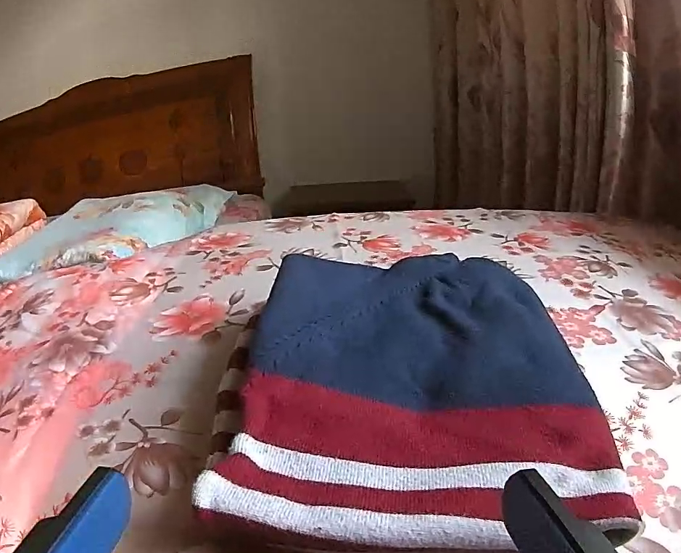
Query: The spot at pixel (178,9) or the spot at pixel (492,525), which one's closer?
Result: The spot at pixel (492,525)
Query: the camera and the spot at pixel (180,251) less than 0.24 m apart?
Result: No
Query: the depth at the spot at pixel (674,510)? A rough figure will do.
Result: 0.16 m
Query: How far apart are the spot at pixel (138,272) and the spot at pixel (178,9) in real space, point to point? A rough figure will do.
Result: 1.68 m
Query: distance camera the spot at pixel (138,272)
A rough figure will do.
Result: 0.49 m
